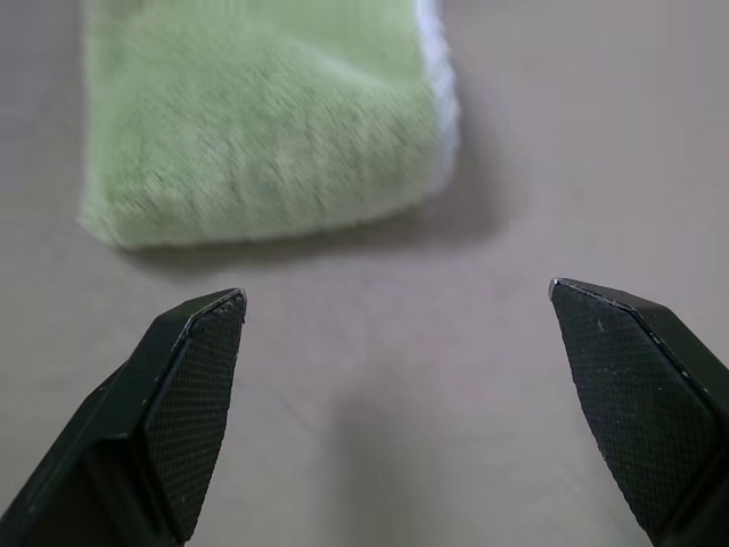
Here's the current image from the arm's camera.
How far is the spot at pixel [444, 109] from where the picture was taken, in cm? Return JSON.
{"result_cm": 13.5}
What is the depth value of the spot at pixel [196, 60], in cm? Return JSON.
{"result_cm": 13.9}
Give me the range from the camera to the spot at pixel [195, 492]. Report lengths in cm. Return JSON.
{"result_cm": 7.2}
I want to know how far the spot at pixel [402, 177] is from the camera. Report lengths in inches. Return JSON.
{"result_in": 5.6}
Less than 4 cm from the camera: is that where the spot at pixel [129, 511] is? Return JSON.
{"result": false}
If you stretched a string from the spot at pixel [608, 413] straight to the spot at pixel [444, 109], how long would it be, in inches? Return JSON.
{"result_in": 3.7}
